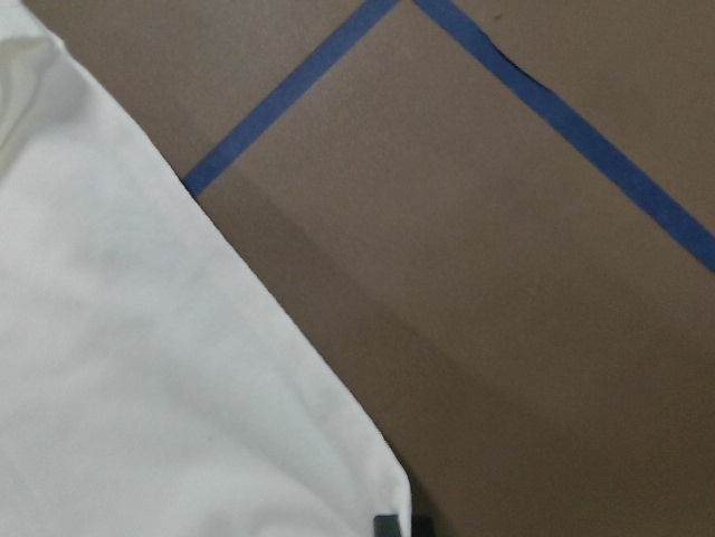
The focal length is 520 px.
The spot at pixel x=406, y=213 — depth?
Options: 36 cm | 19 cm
19 cm
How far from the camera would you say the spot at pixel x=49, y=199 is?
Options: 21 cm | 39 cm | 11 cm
21 cm
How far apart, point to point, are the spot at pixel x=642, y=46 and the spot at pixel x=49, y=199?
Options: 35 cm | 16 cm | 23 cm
23 cm
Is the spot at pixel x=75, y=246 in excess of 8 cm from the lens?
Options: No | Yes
Yes
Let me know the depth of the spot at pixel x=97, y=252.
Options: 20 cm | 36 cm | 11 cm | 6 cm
20 cm
